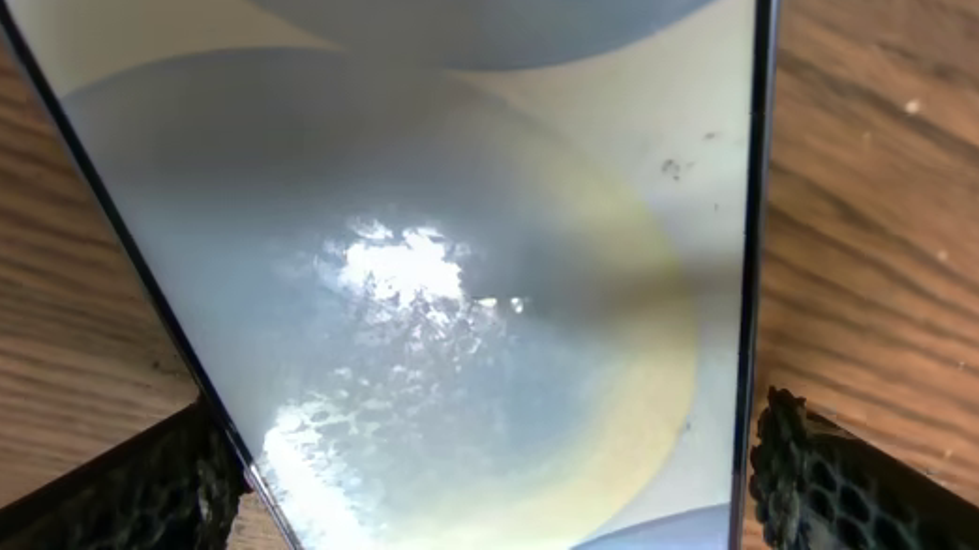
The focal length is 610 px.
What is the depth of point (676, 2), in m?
0.07
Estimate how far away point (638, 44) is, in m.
0.07
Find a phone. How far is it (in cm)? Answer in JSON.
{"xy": [404, 81], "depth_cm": 6.7}
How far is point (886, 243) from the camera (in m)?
0.09
